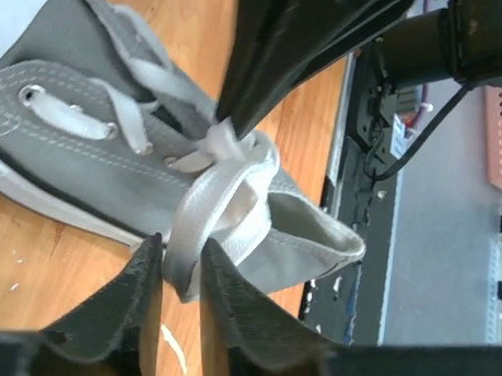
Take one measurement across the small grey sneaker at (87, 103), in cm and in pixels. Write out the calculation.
Real size ≈ 8.4 cm
Edge pixels: (13, 198), (148, 27)
Apparent size = √((148 − 13)² + (198 − 27)²) = 218 px
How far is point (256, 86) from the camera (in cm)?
16.0
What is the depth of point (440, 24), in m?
0.395
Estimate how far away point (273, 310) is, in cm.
9.1
